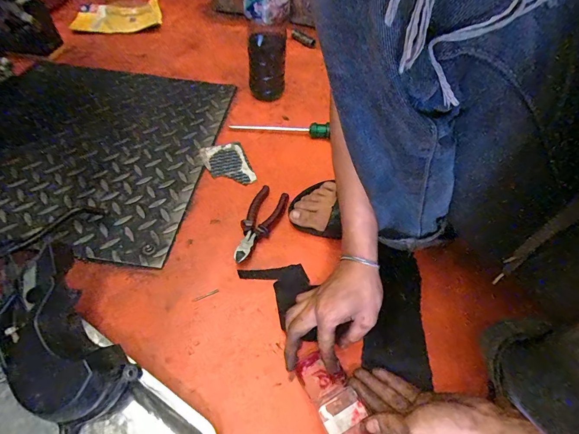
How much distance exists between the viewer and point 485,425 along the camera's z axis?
30.0 cm

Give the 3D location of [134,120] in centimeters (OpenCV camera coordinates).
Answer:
(-32.9, -20.5, 70.6)

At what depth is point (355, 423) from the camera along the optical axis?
1.207 ft

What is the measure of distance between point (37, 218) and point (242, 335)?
1.347 feet

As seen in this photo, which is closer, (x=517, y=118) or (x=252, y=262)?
(x=517, y=118)

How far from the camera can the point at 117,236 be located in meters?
0.542

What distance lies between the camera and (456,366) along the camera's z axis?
1.441 ft

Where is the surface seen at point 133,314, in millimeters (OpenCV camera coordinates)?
(-219, 137, 464)

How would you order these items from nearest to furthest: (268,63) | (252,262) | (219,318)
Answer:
(219,318)
(252,262)
(268,63)

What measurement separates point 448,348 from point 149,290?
1.411 feet

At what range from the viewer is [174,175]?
2.044 ft

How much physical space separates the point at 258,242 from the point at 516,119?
38.7cm

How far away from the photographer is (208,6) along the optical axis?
105.7 cm

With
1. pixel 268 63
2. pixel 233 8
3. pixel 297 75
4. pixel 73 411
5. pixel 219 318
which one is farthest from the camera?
pixel 233 8

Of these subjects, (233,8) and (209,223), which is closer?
(209,223)

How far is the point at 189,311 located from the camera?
472 mm

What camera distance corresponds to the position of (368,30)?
182 millimetres

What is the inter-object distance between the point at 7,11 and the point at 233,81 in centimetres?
47.5

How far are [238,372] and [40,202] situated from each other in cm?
45.9

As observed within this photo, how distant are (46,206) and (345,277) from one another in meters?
0.526

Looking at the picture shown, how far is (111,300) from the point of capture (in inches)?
18.75

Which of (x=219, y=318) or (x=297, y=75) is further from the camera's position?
(x=297, y=75)

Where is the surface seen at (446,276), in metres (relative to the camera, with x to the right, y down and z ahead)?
(0.237, 0.090, 0.502)
